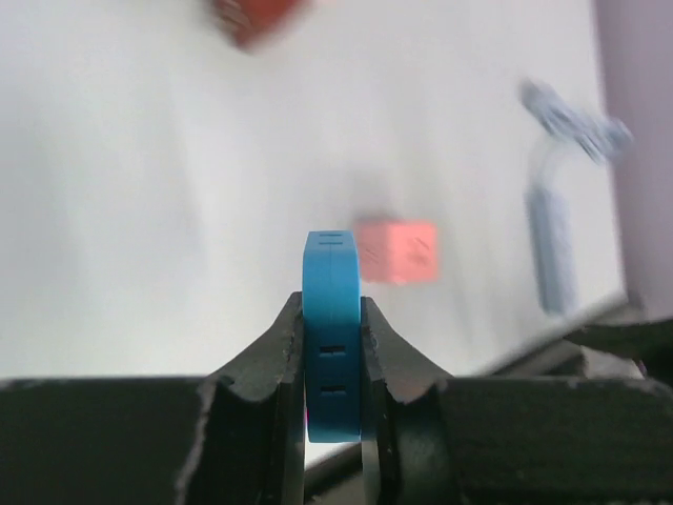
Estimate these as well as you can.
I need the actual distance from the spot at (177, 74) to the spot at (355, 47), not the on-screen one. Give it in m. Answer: 0.191 metres
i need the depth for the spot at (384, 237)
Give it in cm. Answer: 40.2 centimetres
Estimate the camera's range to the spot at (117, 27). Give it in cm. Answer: 32.3 centimetres
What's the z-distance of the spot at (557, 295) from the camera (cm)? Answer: 58.8 centimetres
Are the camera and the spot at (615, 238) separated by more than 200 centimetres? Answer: no
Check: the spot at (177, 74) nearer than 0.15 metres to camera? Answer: no
